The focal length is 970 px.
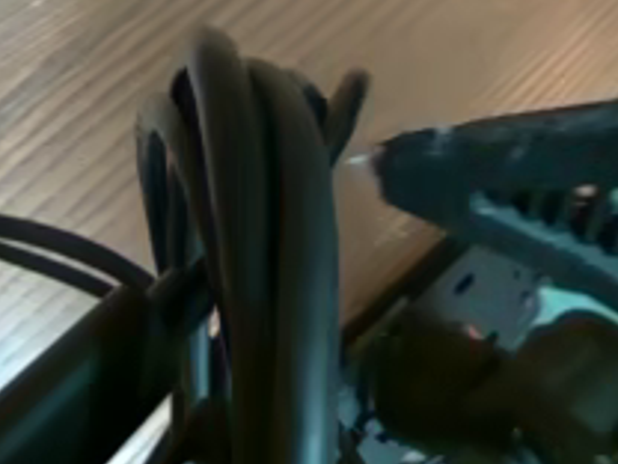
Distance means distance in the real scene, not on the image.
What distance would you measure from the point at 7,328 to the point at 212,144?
1.112 feet

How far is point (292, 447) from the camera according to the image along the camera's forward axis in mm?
80

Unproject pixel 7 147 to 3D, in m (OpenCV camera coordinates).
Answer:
(-0.125, -0.035, 0.396)

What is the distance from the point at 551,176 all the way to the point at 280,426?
82 mm

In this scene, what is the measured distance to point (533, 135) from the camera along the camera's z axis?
145 mm

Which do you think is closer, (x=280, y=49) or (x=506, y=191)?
(x=506, y=191)

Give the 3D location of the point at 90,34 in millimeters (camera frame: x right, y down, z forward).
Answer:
(-94, -86, 408)

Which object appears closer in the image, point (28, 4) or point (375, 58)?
point (28, 4)

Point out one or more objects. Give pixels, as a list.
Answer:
- looped strands (265, 245)

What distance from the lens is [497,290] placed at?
54.6cm

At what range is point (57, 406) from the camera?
0.346ft

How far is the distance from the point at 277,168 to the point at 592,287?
0.091 meters

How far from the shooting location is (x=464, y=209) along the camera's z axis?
0.160m

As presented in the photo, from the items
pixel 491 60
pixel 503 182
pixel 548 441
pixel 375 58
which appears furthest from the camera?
pixel 491 60

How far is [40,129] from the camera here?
15.86 inches

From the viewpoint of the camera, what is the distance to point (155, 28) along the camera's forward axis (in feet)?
1.398

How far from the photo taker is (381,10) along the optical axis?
19.71 inches

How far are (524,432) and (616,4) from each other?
33.9 cm
